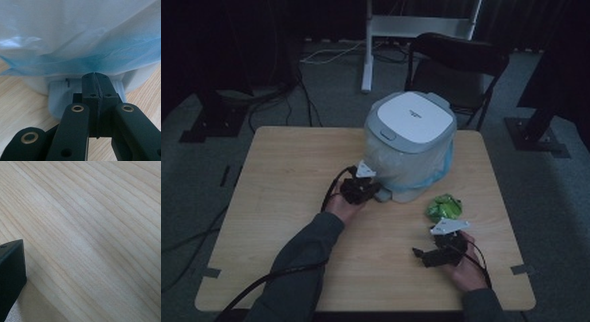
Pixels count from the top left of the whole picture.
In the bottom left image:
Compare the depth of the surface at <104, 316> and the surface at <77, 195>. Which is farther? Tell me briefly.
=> It would be the surface at <77, 195>.
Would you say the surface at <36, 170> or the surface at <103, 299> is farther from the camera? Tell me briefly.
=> My answer is the surface at <36, 170>.
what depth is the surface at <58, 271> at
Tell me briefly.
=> 10.3 centimeters, roughly.
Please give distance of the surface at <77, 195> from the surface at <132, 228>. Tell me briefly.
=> Just about 4.4 centimeters.
